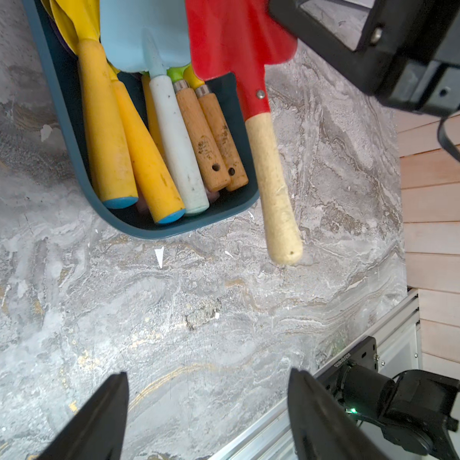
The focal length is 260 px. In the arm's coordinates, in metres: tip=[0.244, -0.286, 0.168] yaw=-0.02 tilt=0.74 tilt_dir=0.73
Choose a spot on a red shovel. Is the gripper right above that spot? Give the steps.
Red shovel: pixel (275, 186)
Where the gripper would land: (110, 299)
Error right in the picture ≈ 0.054 m
Error up in the picture ≈ 0.075 m
Picture right, in the arm's axes = (cos(yaw), sin(yaw)) = (cos(-0.02), sin(-0.02)) = (1.000, -0.020)
Picture up, in the arm's axes = (-sin(yaw), cos(yaw)) = (0.020, 1.000)
Move = error right * picture right + error up * picture up = 0.054 * (1.000, -0.020) + 0.075 * (0.020, 1.000) = (0.056, 0.074) m
New position = tip + move = (0.244, -0.286) + (0.056, 0.074) = (0.300, -0.212) m
Distance to move = sqrt(0.056^2 + 0.074^2) = 0.093 m
Lined up (within 0.02 m)? 0.093 >= 0.02, so no
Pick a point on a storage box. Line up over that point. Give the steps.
Storage box: pixel (64, 119)
Where the gripper would land: (110, 299)
Error right in the picture ≈ -0.040 m
Error up in the picture ≈ 0.111 m
Picture right, in the arm's axes = (cos(yaw), sin(yaw)) = (cos(-0.02), sin(-0.02)) = (1.000, -0.020)
Picture up, in the arm's axes = (-sin(yaw), cos(yaw)) = (0.020, 1.000)
Move = error right * picture right + error up * picture up = -0.040 * (1.000, -0.020) + 0.111 * (0.020, 1.000) = (-0.038, 0.112) m
New position = tip + move = (0.244, -0.286) + (-0.038, 0.112) = (0.206, -0.174) m
Distance to move = sqrt((-0.038)^2 + 0.112^2) = 0.118 m
Lined up to begin with (within 0.02 m)? 0.118 >= 0.02, so no
